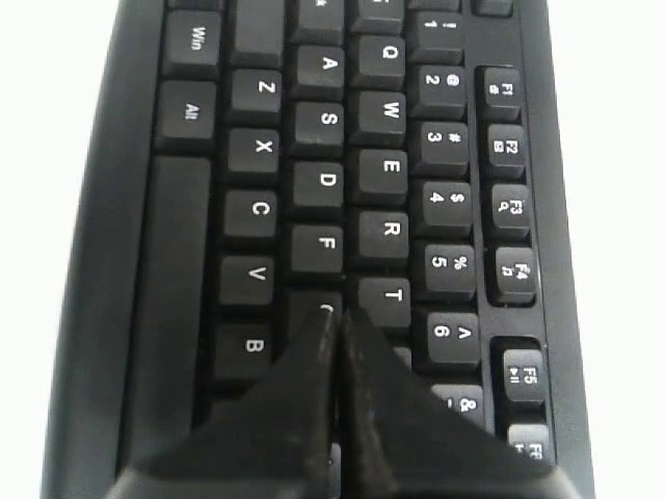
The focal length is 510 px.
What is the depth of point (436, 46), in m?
0.16
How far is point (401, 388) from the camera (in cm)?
8.0
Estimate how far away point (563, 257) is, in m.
0.15
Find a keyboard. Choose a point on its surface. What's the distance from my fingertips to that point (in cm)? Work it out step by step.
Where the fingertips would meet: pixel (338, 372), depth ≈ 12.0 cm
Keyboard: pixel (298, 156), depth ≈ 15.1 cm
Forward = object depth − fingertip depth = 15.1 − 12.0 = 3.1 cm
Right of the fingertips ≈ -1.1 cm
Down from the fingertips ≈ -5.5 cm
Straight-line distance = √(forward² + right² + down²) = √(3.1² + (-1.1)² + (-5.5)²) = 6.4 cm
